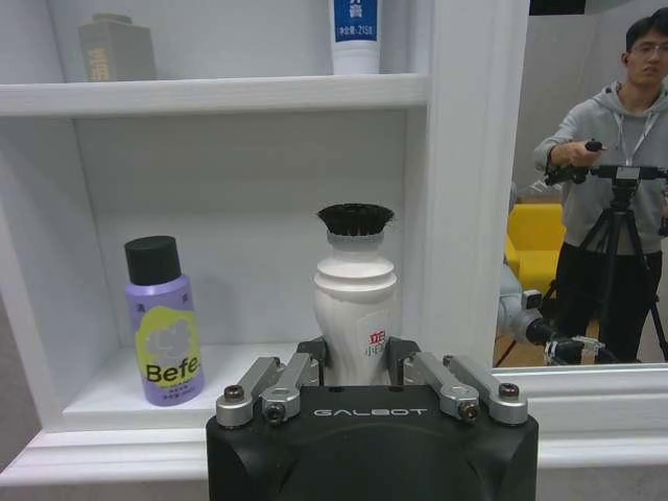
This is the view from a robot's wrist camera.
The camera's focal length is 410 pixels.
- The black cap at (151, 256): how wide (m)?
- 0.033 metres.
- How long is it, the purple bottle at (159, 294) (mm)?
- 123 millimetres.
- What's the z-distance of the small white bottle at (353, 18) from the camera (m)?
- 0.257 metres.
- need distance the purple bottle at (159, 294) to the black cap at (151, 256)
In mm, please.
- 27 millimetres.
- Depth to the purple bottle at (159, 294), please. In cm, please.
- 28.0 centimetres.
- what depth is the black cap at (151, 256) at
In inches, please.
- 10.9 inches.
